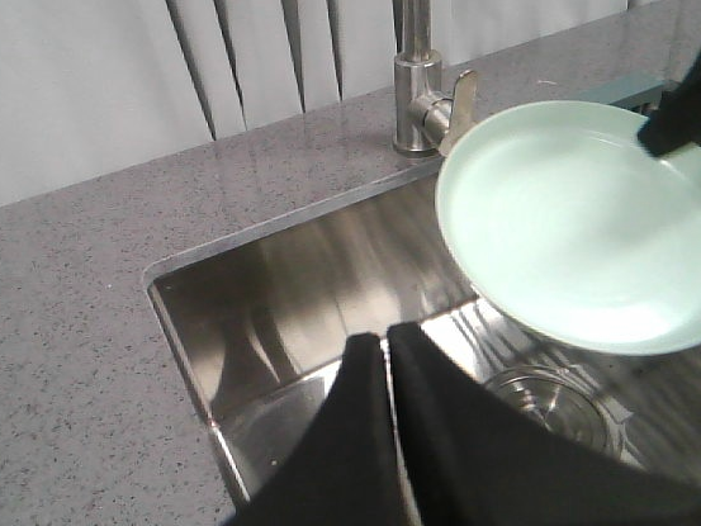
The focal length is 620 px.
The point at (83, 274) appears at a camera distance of 20 in.
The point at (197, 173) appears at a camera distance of 23 in.
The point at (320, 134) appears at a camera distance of 25 in.
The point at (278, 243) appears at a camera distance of 21 in.
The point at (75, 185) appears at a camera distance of 23 in.
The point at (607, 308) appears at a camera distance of 14 in.
